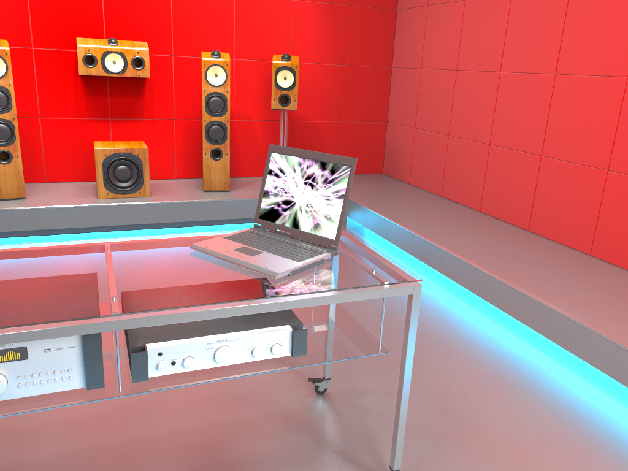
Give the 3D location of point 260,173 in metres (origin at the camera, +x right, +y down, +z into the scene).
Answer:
(-0.48, -0.56, 4.90)

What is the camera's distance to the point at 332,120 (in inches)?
197

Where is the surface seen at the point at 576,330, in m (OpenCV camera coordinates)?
(1.11, 0.40, 2.30)

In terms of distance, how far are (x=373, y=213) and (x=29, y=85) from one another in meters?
2.71

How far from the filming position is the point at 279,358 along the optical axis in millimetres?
1437

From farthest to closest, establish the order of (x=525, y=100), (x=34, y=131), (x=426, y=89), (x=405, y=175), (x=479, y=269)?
(x=405, y=175) → (x=426, y=89) → (x=34, y=131) → (x=525, y=100) → (x=479, y=269)

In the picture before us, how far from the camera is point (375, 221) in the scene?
3896mm

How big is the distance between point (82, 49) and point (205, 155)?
112 centimetres

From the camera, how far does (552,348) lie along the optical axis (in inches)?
102

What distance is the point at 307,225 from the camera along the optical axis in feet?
5.43

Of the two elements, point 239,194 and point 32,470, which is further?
point 239,194

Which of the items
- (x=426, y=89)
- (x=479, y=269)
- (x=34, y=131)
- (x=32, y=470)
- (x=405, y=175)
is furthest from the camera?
(x=405, y=175)

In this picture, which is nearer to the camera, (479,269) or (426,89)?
(479,269)

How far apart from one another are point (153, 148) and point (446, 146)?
2.40 metres

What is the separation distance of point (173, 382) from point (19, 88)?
11.7 feet

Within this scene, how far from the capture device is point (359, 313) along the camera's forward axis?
2854 mm

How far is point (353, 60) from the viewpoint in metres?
4.91

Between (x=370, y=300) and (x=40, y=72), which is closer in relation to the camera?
(x=370, y=300)

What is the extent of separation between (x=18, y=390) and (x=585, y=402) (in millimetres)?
2013

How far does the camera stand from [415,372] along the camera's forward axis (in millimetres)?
2315

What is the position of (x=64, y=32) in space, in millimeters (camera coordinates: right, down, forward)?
(-1843, -1495, 4011)

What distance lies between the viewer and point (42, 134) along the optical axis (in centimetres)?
415

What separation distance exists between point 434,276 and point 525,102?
4.27 ft
